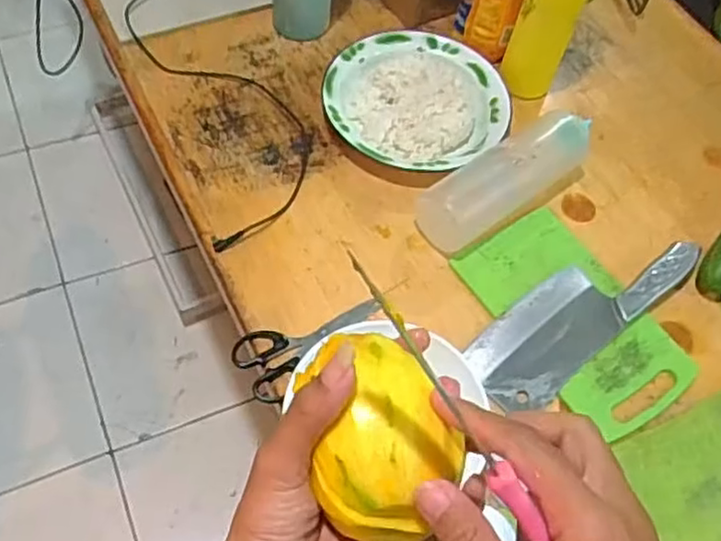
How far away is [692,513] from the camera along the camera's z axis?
605 mm

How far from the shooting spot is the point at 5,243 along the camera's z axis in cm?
156.0

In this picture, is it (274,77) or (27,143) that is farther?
(27,143)

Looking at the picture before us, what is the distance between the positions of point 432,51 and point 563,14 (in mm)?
155

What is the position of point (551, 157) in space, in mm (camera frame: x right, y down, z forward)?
(205, -121, 739)

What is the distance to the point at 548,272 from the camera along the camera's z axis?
71.1cm

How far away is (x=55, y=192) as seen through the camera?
5.370 feet

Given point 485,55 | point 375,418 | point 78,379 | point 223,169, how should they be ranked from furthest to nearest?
1. point 78,379
2. point 485,55
3. point 223,169
4. point 375,418

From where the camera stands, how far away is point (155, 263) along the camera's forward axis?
1561 mm

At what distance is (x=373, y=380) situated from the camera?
332 millimetres

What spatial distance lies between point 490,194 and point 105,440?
100.9 centimetres

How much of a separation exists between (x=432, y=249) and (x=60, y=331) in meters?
1.05

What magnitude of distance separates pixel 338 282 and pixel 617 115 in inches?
16.95

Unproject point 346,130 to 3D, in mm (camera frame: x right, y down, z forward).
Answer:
(-16, -155, 761)

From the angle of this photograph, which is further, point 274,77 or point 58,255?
point 58,255

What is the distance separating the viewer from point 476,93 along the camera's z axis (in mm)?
819

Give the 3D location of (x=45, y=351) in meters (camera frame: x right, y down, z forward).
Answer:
(-0.663, 0.171, 1.451)

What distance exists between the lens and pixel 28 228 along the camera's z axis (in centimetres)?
158.1

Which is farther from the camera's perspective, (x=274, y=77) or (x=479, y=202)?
(x=274, y=77)

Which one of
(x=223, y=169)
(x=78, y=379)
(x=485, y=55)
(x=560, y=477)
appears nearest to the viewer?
(x=560, y=477)

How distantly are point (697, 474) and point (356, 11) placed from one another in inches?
26.39

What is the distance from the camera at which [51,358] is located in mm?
1443

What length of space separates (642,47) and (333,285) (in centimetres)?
56.9
